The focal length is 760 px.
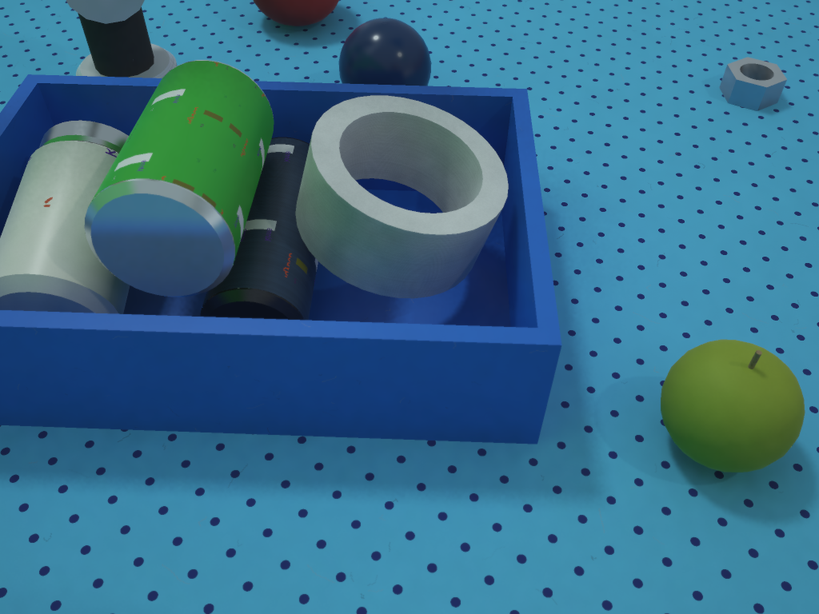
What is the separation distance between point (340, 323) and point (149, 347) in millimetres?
83

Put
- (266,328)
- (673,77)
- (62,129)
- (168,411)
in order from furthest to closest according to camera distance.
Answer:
(673,77) > (62,129) > (168,411) > (266,328)

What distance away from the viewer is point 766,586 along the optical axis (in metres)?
0.323

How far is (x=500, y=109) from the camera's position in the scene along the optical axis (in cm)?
45.3

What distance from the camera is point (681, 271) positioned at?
1.492 feet

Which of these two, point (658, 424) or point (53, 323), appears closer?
point (53, 323)

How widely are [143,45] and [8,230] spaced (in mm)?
211

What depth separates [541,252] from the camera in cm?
35.4

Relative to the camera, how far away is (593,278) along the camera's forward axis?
1.475ft

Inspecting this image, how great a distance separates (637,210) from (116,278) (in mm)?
320

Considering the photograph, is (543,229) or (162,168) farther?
(543,229)

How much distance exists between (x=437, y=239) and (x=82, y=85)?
0.247 m

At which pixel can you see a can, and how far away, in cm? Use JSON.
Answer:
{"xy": [183, 182], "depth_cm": 32.2}

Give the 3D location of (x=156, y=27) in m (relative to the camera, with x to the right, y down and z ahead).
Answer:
(-0.218, -0.241, 0.653)

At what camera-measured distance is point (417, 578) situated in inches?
12.75

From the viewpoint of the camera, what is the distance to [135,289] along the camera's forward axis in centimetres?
43.4

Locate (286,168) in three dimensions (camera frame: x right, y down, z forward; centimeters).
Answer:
(-6.9, -7.8, 42.8)

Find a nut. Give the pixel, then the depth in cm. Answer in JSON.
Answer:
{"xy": [753, 83], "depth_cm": 56.3}

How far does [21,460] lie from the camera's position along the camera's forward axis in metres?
0.361
